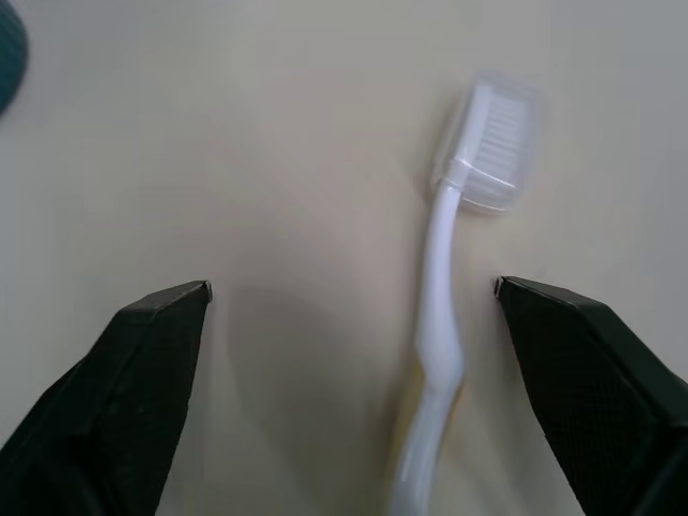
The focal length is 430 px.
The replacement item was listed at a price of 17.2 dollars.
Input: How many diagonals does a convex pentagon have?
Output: A convex pentagon has five diagonals.
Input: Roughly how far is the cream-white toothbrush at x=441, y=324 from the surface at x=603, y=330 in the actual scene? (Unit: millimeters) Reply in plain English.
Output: roughly 32 mm
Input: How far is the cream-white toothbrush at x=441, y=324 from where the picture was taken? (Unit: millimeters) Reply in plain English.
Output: About 93 mm from the camera.
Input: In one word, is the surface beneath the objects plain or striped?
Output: Plain
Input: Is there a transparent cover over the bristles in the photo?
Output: Yes, a transparent cover encloses the bristles.
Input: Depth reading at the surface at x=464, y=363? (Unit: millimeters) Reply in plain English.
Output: Estimated at 94 mm.
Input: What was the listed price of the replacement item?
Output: 17.2 dollars
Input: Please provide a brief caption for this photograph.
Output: Capped toothbrush between gripper fingers
